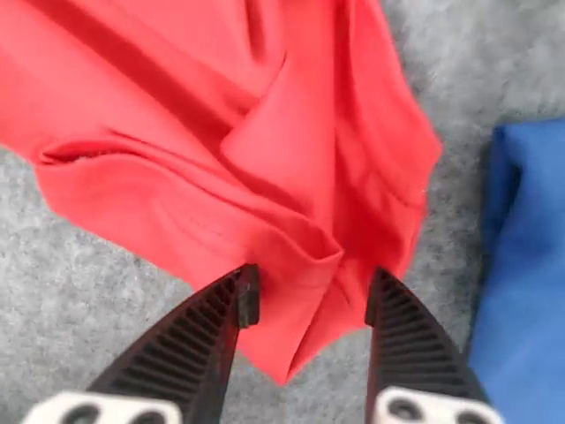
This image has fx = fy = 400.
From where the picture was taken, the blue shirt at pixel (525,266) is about 0.157 m away.
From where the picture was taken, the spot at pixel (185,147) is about 0.145 m away.
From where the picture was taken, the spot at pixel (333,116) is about 0.149 m away.
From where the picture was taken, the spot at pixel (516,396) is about 0.175 m away.
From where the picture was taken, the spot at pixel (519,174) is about 0.146 m away.
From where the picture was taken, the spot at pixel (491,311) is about 0.166 m away.
